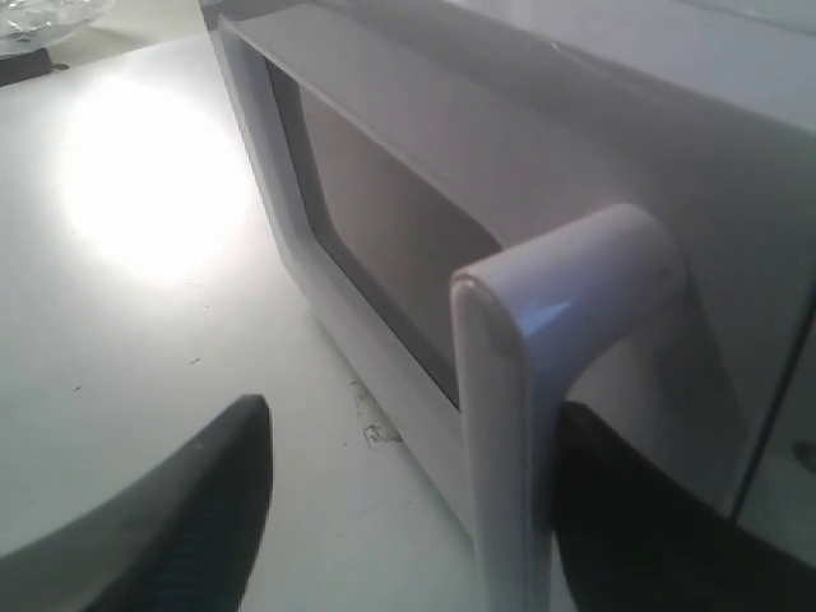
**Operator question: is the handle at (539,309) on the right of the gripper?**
Yes.

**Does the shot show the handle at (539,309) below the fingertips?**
No.

